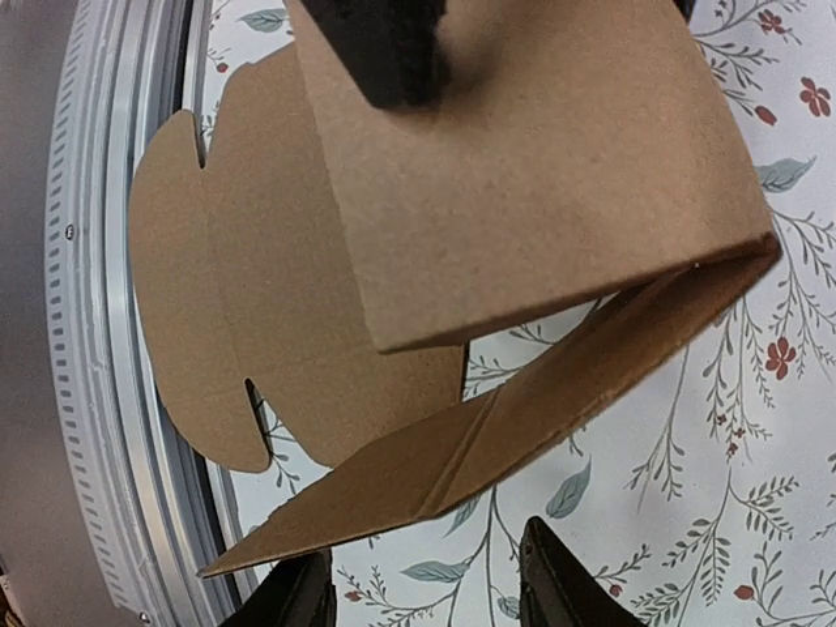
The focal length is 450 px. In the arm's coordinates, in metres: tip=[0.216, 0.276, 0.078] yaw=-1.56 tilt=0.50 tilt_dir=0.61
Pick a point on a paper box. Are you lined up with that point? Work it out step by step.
Paper box: pixel (581, 173)
Going straight down, the gripper lands at: (478, 447)
Offset right in the picture ~ 0.032 m
Offset up in the picture ~ 0.072 m
Picture right, in the arm's axes = (cos(yaw), sin(yaw)) = (cos(-1.56), sin(-1.56)) = (0.011, -1.000)
Picture up, in the arm's axes = (-sin(yaw), cos(yaw)) = (1.000, 0.011)
Move = offset right * picture right + offset up * picture up = 0.032 * (0.011, -1.000) + 0.072 * (1.000, 0.011) = (0.072, -0.031) m
Goal = tip + move = (0.216, 0.276) + (0.072, -0.031) = (0.288, 0.245) m
Distance to move = sqrt(0.072**2 + (-0.031)**2) = 0.078 m
Lined up (within 0.02 m)? 0.078 >= 0.02, so no
